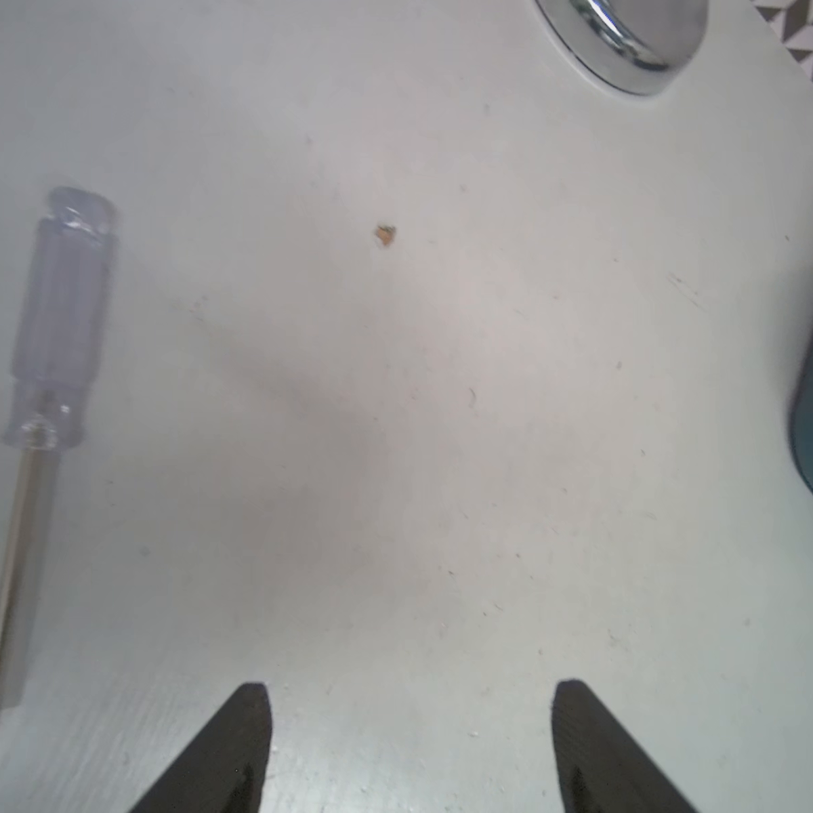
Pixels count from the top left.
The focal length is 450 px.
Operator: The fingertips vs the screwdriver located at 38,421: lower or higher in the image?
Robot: The fingertips are lower in the image.
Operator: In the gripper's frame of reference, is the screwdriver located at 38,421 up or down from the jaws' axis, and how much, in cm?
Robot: It's 2.5 cm up in the gripper's frame.
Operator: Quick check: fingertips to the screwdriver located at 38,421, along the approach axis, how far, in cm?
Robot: Around 6.5 cm to go.
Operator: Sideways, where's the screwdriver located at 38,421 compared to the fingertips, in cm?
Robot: My estimate is 10.7 cm left.
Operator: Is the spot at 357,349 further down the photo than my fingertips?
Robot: No.
